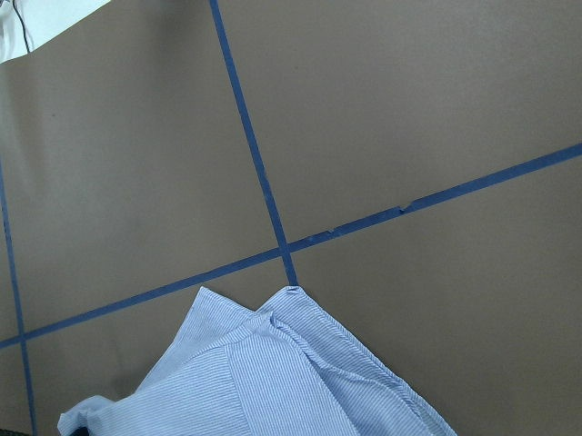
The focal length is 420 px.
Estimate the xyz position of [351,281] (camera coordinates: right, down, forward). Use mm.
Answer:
(58, 63, 413)

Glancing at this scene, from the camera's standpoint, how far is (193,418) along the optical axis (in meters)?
0.42

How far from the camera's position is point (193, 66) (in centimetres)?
50.9

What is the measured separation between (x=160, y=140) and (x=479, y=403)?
0.44 m

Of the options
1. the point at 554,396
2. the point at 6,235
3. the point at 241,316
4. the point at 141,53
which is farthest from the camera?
the point at 6,235

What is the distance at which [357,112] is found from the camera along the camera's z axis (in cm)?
42.7

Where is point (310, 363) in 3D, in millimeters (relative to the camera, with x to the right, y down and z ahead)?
(18, 141, 402)

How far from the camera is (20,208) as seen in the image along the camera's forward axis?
0.59 metres

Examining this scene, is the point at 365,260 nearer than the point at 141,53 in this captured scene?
Yes

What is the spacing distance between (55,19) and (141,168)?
45.6 cm

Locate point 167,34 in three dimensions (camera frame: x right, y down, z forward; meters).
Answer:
(-0.156, -0.229, 0.529)

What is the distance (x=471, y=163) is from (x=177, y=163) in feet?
1.06

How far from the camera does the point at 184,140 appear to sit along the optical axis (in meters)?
0.50

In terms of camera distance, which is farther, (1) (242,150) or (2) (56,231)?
(2) (56,231)

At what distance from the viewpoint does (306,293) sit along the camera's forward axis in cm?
42.8

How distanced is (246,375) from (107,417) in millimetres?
166

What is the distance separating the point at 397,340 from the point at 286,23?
0.35 meters

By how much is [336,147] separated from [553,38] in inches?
8.44

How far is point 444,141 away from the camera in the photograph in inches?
15.54

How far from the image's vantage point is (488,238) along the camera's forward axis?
1.224ft

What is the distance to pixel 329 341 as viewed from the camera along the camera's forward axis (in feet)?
1.31

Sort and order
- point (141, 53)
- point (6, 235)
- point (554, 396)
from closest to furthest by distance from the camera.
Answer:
point (554, 396) < point (141, 53) < point (6, 235)

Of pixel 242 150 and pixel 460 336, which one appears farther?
pixel 242 150
